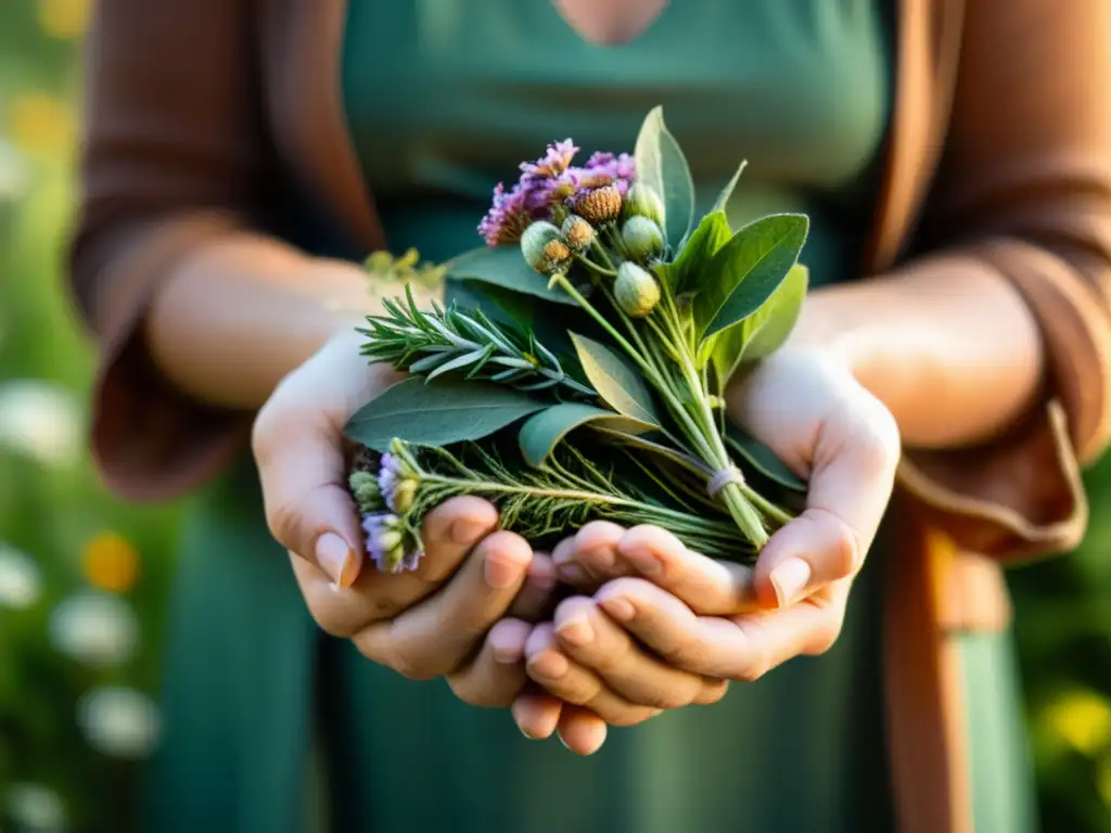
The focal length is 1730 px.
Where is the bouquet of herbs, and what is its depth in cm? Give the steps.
Location: (584, 361)
Edges: (357, 498), (806, 228)
Apparent size = sqrt((806 - 357)^2 + (498 - 228)^2) = 524 px
Real size ≈ 16.0 cm
Distance from the camera = focal length * real size / apparent size = 1730 * 16.0 / 524 = 52.8 cm
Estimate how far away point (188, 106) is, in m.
0.705
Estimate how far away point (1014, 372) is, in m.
0.647
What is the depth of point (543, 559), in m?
0.526
